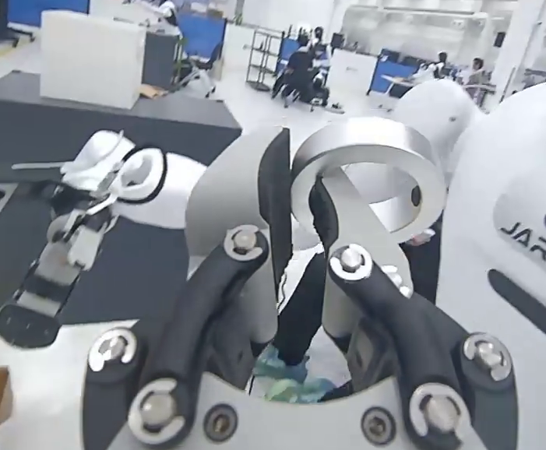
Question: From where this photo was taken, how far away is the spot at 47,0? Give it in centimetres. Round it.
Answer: About 531 cm from the camera.

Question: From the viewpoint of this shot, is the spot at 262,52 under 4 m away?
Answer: nope

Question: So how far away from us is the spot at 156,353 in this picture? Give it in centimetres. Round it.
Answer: I'd say 8 cm.

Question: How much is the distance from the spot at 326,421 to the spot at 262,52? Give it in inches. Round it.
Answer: 250 in

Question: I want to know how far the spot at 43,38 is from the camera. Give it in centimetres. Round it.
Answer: 97 cm or so.

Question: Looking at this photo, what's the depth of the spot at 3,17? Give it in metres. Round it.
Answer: It's 5.19 m away.

